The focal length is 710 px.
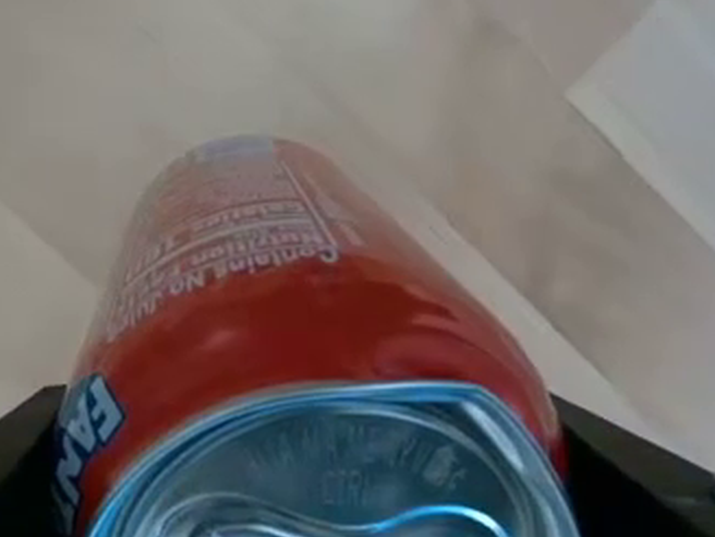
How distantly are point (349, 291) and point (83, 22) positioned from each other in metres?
0.175

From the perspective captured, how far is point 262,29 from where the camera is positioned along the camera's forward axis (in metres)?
0.210

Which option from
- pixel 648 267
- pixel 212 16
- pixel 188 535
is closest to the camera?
pixel 188 535

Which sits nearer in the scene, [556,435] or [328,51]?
[556,435]

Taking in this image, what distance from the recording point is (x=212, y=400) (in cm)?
6.5

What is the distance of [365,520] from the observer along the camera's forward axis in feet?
0.232

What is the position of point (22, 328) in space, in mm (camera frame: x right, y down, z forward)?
(-113, 20, 226)

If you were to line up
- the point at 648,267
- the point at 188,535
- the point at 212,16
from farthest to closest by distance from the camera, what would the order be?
the point at 648,267 → the point at 212,16 → the point at 188,535

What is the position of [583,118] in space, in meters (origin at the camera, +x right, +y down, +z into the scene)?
(0.063, -0.042, 0.220)

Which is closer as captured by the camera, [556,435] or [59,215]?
[556,435]

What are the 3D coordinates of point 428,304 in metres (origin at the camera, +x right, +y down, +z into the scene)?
(0.007, 0.004, 0.074)

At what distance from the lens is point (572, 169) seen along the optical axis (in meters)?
0.223

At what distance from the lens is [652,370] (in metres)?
0.236

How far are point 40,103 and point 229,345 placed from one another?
7.01 inches

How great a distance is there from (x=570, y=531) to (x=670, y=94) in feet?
0.572

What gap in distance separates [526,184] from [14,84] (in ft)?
0.524

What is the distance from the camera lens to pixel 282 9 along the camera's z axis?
21.0cm

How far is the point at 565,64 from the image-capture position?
0.710 feet

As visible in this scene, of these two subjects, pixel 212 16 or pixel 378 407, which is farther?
pixel 212 16

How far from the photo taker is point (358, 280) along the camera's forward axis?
74 mm

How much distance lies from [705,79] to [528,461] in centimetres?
18.0

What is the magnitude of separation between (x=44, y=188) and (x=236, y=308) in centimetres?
17.3

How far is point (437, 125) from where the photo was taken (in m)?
0.218
